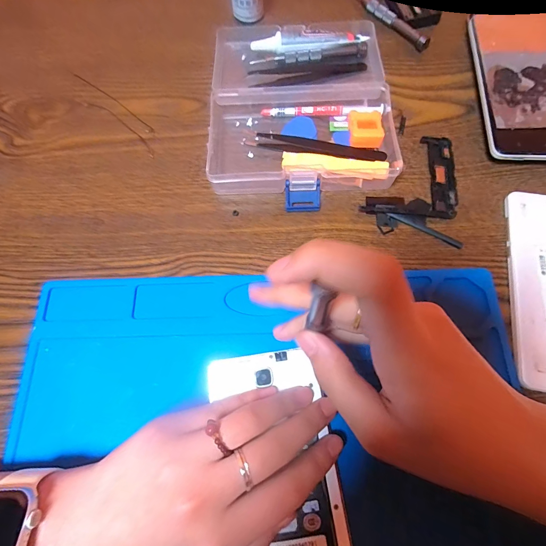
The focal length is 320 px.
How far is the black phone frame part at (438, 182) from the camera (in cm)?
25.0
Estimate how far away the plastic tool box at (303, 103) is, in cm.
26.8
